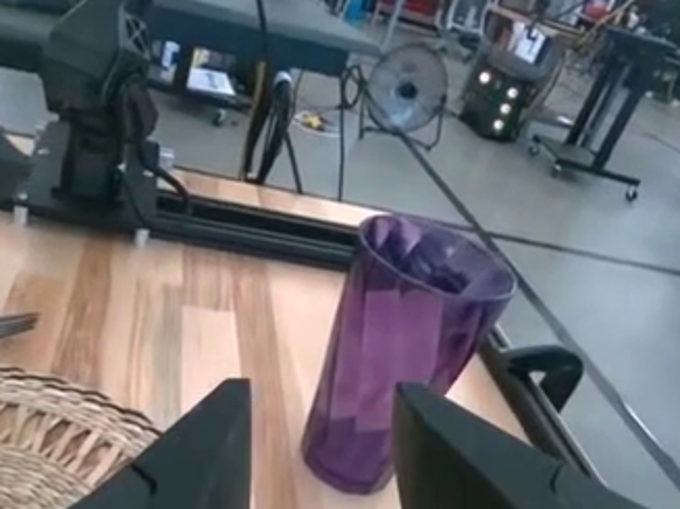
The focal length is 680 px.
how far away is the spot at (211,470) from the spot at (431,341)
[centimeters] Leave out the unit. 29.4
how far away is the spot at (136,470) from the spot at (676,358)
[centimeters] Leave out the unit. 310.5
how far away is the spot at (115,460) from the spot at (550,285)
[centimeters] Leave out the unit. 289.7
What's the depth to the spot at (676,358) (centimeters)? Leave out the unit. 283.6
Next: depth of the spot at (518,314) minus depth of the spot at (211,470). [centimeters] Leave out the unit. 267.1
